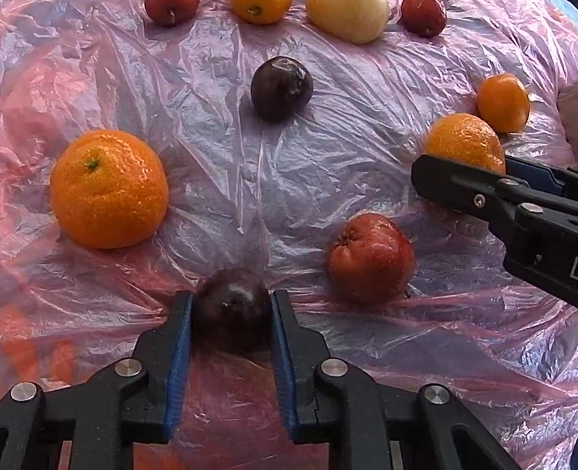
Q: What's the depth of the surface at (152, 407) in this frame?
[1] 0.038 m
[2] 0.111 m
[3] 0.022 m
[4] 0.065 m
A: [4]
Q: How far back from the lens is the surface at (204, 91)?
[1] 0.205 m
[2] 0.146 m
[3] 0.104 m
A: [2]
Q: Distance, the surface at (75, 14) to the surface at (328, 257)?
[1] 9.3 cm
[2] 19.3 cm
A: [2]
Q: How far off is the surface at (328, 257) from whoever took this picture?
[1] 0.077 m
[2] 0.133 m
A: [2]
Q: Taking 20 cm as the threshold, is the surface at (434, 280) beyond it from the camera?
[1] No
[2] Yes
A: [1]
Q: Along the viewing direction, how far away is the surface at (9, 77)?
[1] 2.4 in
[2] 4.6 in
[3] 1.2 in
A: [2]
